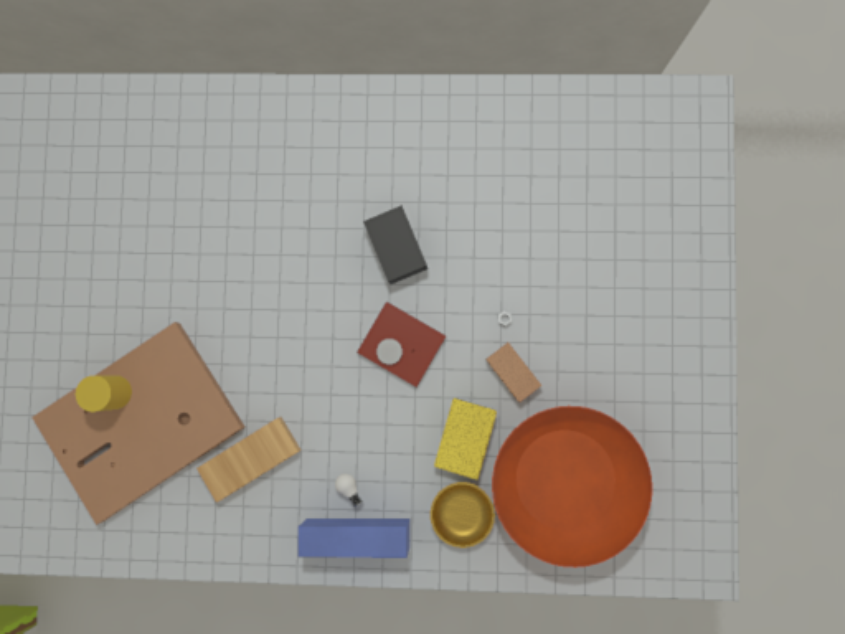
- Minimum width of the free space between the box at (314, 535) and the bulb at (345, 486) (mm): 16
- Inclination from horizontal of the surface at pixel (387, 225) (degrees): 0
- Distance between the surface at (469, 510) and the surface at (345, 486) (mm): 155
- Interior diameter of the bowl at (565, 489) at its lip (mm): 182
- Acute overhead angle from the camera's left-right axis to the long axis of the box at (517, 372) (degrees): 53
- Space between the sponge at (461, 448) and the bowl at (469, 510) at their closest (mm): 7
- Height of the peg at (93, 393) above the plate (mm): 57
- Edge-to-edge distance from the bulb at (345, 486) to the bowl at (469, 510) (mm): 83
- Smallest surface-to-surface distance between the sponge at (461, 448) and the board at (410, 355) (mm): 46
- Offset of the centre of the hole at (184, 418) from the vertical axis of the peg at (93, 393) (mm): 95
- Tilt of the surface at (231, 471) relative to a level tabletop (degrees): 0
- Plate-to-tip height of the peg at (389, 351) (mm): 7
